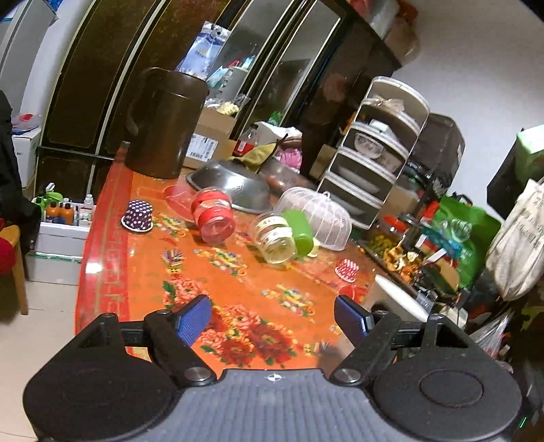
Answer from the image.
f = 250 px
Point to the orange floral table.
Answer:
143,269
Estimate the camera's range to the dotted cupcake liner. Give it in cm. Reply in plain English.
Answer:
The camera is separated from the dotted cupcake liner by 31.4cm.
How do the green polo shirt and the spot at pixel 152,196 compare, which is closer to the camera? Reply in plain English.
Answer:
The camera can't see the green polo shirt from here.
